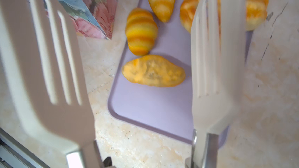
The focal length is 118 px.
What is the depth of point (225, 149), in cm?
25.8
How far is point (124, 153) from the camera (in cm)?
26.4
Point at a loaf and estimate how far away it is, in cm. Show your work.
Position in the image: (153, 72)
Endpoints: (122, 67), (185, 73)
Size in the image = √((185 - 122)² + (73 - 67)²) = 63 px
Physical size ≈ 12.9 cm
Depth = focal length × physical size / size in the image = 118 × 12.9 / 63 = 24.2 cm
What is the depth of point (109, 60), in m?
0.279
